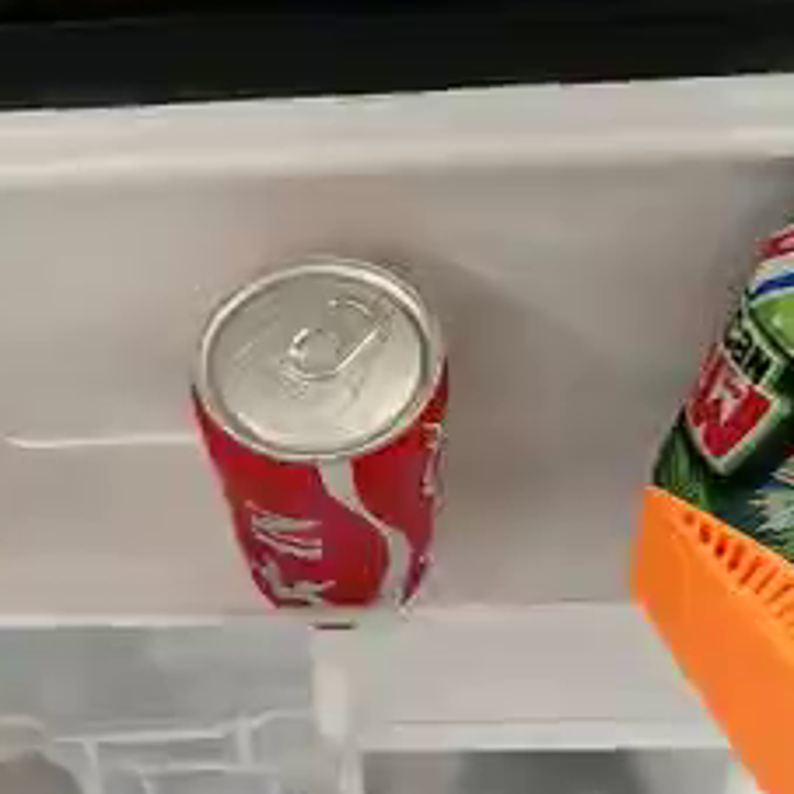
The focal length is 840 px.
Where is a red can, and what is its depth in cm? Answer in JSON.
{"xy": [323, 376], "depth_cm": 17.5}
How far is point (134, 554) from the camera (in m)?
0.250
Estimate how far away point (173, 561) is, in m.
0.247
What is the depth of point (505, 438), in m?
0.258
